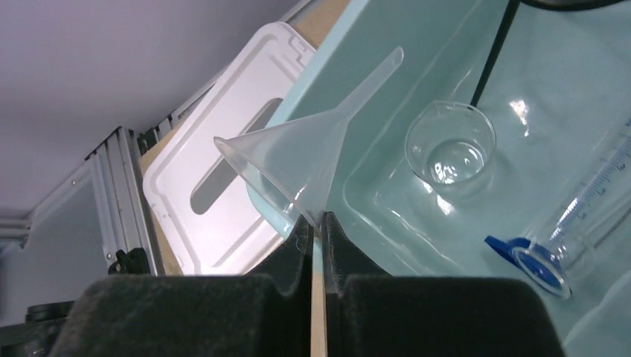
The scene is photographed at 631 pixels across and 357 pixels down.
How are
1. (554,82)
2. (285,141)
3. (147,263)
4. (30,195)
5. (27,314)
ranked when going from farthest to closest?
(30,195) > (147,263) > (27,314) > (554,82) > (285,141)

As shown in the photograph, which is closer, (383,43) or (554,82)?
(383,43)

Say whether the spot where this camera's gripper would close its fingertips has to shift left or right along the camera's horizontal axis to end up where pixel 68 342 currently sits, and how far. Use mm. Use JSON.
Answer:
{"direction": "left", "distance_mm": 23}

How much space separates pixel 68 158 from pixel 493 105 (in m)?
0.592

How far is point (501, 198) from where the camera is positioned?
25.2cm

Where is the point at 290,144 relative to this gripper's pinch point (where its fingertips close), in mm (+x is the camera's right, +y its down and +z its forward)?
(-13, -34, 3)

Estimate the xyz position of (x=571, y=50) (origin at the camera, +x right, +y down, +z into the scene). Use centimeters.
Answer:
(19.3, -10.3, 24.7)

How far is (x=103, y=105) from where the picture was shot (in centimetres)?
44.8

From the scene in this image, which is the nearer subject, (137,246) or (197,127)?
(197,127)

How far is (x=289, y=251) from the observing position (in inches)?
3.72

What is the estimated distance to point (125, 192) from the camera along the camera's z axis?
0.469 m

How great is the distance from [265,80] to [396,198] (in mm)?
200

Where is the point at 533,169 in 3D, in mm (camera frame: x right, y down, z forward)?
(162, -11, 245)

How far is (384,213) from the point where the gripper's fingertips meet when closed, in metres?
0.152

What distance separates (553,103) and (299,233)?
0.800 ft

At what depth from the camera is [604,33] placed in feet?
0.784

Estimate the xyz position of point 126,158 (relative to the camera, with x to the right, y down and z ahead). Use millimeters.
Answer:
(-294, -38, 483)

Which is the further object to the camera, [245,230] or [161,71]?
[161,71]

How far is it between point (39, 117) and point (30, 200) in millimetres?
219

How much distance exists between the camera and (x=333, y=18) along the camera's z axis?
1.167 ft

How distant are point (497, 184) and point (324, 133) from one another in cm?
17.1

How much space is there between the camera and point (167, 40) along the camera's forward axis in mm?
400

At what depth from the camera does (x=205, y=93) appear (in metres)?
0.460

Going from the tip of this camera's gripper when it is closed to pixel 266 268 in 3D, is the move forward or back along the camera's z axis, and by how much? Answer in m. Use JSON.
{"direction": "back", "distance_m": 0.067}

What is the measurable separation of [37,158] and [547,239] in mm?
644

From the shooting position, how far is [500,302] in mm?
33

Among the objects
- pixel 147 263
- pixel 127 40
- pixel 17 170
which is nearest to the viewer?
pixel 127 40
